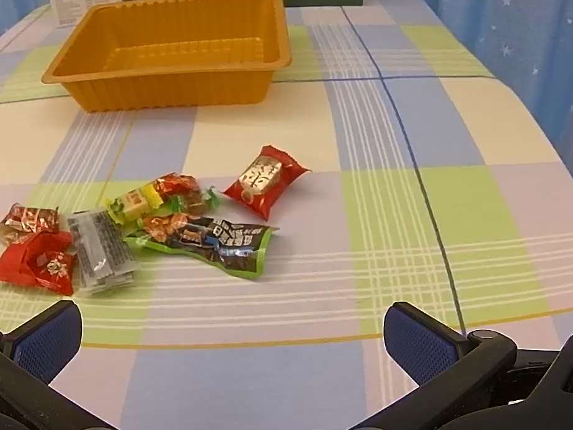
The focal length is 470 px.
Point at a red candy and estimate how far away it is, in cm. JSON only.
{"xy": [273, 169], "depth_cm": 37.5}
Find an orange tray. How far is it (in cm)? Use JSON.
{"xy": [183, 49], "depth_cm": 62.3}
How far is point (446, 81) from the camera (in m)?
0.525
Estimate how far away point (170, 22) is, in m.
0.617
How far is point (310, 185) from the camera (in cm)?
40.8
